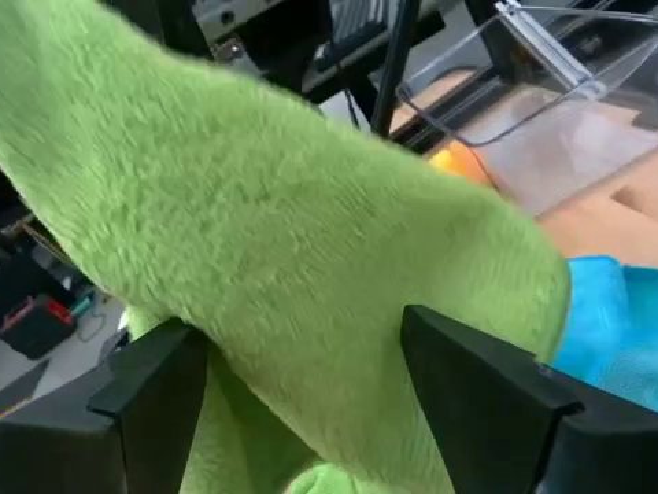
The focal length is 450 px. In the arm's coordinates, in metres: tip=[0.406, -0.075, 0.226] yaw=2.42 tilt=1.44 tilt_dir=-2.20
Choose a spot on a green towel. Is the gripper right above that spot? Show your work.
Green towel: pixel (266, 227)
Going straight down, the gripper lands at: (313, 328)
Offset right in the picture ≈ 0.008 m, after correcting for the viewing angle (in raw pixels, the point is left of the landing spot)
Offset up in the picture ≈ 0.000 m
Picture right, in the arm's axes = (cos(yaw), sin(yaw)) = (cos(2.42), sin(2.42)) = (-0.751, 0.661)
Picture up, in the arm's axes = (-sin(yaw), cos(yaw)) = (-0.661, -0.751)
Move = offset right * picture right + offset up * picture up = 0.008 * (-0.751, 0.661) + 0.000 * (-0.661, -0.751) = (-0.006, 0.005) m
New position = tip + move = (0.406, -0.075) + (-0.006, 0.005) = (0.400, -0.070) m
Length of the move = sqrt((-0.006)^2 + 0.005^2) = 0.008 m
Lined up (within 0.02 m)? 0.008 < 0.02, so yes
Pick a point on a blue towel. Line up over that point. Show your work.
Blue towel: pixel (632, 350)
Going straight down, the gripper lands at: (313, 328)
Offset right in the picture ≈ 0.091 m
Offset up in the picture ≈ 0.093 m, after correcting for the viewing angle (in raw pixels, the point is below the landing spot)
Picture right, in the arm's axes = (cos(yaw), sin(yaw)) = (cos(2.42), sin(2.42)) = (-0.751, 0.661)
Picture up, in the arm's axes = (-sin(yaw), cos(yaw)) = (-0.661, -0.751)
Move = offset right * picture right + offset up * picture up = 0.091 * (-0.751, 0.661) + 0.093 * (-0.661, -0.751) = (-0.130, -0.010) m
New position = tip + move = (0.406, -0.075) + (-0.130, -0.010) = (0.276, -0.085) m
Length of the move = sqrt((-0.130)^2 + (-0.010)^2) = 0.130 m
Lined up to begin with (within 0.02 m)? 0.130 >= 0.02, so no
